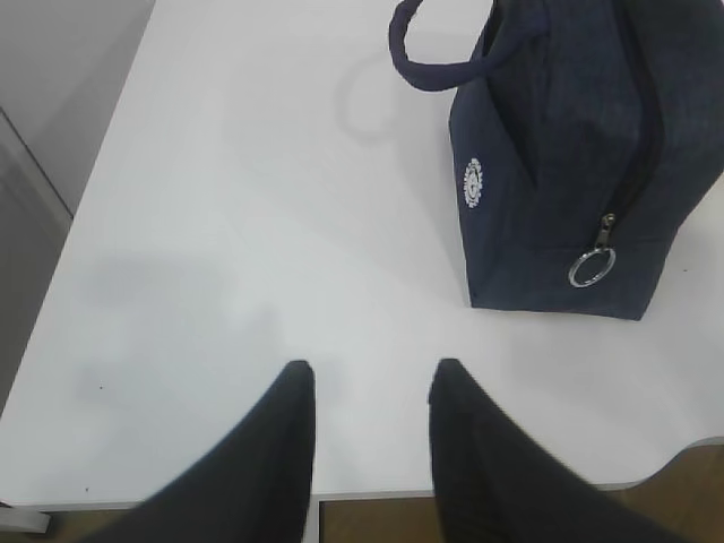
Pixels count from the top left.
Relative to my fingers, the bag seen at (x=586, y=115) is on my right.
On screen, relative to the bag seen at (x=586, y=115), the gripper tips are lower.
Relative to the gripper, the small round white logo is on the right.
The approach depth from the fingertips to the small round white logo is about 0.287 metres.
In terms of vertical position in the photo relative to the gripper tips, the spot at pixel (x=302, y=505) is further down.
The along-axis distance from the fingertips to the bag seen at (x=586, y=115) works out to 0.194 metres.
